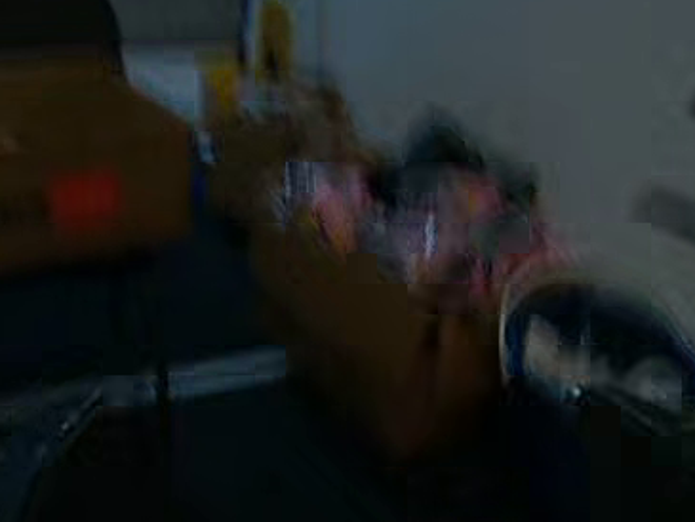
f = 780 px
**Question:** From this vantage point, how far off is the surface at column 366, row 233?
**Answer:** Depth: 49.2 inches.

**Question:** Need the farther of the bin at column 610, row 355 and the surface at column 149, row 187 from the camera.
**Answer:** the bin at column 610, row 355

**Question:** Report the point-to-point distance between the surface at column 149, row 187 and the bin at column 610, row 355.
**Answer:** I'd say 27.9 inches.

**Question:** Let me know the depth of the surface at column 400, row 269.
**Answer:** That's 46.7 inches.

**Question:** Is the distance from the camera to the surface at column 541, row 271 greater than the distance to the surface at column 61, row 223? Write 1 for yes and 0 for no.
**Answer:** 1

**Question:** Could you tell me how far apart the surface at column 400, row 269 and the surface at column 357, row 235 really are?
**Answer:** ~3.8 inches

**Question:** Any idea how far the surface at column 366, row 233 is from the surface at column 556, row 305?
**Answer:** Estimated: 12.3 inches.

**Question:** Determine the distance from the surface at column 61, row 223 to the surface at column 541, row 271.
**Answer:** That's roughly 27.5 inches.

